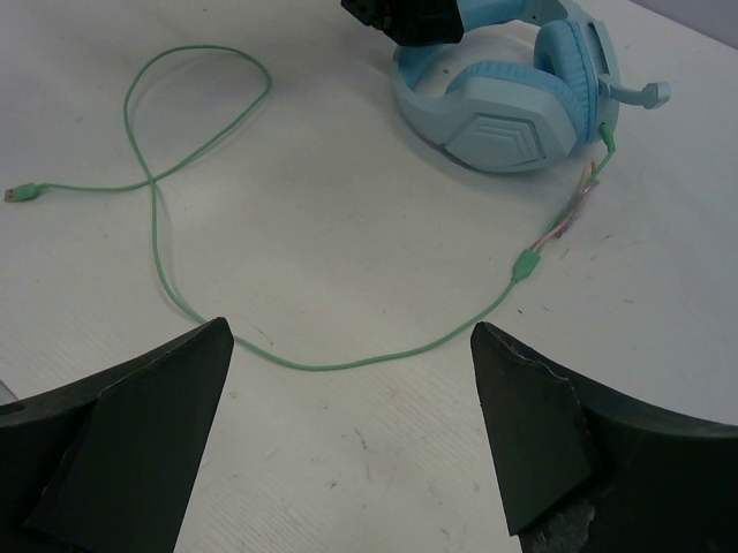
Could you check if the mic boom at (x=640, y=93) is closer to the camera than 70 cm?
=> Yes.
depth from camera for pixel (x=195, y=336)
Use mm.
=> 125 mm.
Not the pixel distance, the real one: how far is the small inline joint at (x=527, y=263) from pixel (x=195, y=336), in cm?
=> 31.2 cm.
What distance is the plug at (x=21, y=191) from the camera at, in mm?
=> 412 mm.
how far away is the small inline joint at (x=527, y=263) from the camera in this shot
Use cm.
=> 37.7 cm.
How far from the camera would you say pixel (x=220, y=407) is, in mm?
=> 341 mm.
